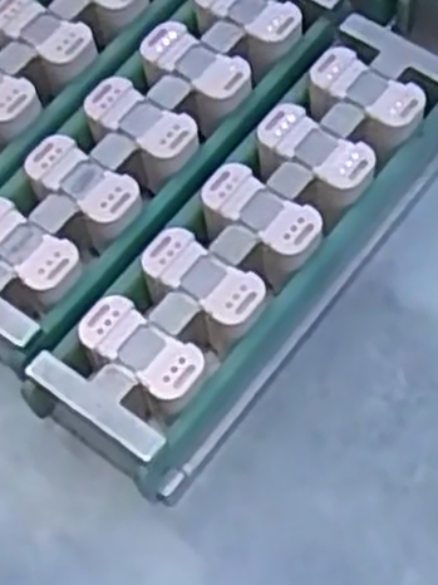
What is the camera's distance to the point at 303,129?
1.197 ft

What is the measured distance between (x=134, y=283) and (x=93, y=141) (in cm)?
6.2

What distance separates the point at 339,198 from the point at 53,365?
117mm

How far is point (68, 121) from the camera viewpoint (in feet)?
1.239

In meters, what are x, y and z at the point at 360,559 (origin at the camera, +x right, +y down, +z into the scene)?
(0.049, 0.091, 0.336)

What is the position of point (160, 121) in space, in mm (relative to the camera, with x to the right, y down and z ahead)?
(-22, -64, 373)

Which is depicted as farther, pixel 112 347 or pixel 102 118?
pixel 102 118

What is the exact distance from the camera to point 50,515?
13.89 inches

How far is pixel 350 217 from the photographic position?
36.0 centimetres

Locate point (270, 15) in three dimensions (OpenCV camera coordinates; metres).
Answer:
(0.020, -0.109, 0.393)

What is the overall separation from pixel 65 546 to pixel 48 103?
0.548ft

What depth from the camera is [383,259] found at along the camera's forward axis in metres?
0.386

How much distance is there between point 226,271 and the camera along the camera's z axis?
1.111 ft

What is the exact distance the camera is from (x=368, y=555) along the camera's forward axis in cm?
33.6

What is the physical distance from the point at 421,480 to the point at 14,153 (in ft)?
0.634

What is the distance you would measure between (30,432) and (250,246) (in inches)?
4.23

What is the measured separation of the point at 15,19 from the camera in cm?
40.1

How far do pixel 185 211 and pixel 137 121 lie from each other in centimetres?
4.3

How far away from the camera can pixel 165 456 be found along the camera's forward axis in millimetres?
321

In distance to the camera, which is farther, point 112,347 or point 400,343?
point 400,343
